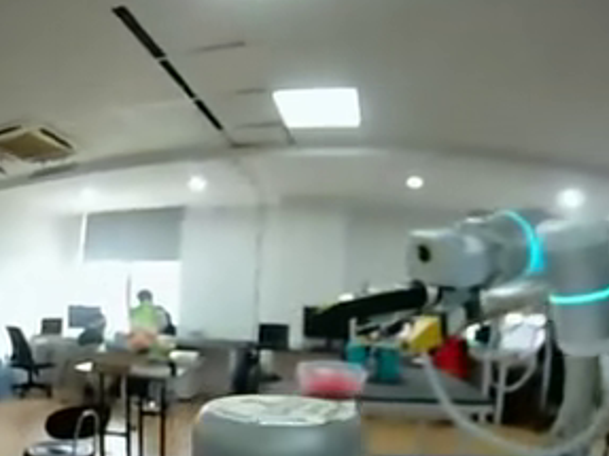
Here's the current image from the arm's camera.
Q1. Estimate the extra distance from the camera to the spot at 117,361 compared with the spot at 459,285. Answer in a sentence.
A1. The spot at 117,361 is 1.46 m farther back.

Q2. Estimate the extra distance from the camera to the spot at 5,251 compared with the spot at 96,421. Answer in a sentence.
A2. The spot at 5,251 is 2.97 m farther back.

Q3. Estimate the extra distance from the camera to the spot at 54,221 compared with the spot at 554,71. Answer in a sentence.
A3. The spot at 54,221 is 2.65 m farther back.

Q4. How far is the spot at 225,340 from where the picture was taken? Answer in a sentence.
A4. It's about 4.63 m away.

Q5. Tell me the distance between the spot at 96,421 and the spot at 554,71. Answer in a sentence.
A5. My estimate is 3.20 m.

